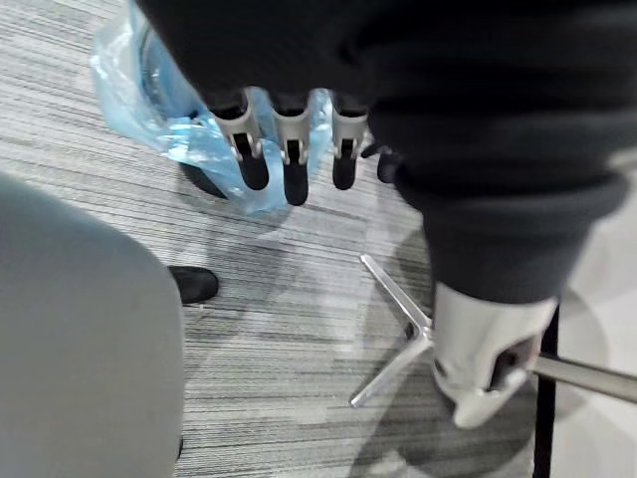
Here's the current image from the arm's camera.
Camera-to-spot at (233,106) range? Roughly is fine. ~109 mm.
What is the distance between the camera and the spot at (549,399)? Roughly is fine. ~822 mm.
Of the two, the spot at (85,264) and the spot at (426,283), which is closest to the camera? The spot at (85,264).
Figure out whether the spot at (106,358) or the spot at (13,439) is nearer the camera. The spot at (13,439).
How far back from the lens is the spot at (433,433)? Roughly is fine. ~732 mm.
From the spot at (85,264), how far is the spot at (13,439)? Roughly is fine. ~59 mm.
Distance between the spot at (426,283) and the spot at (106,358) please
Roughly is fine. ~721 mm.
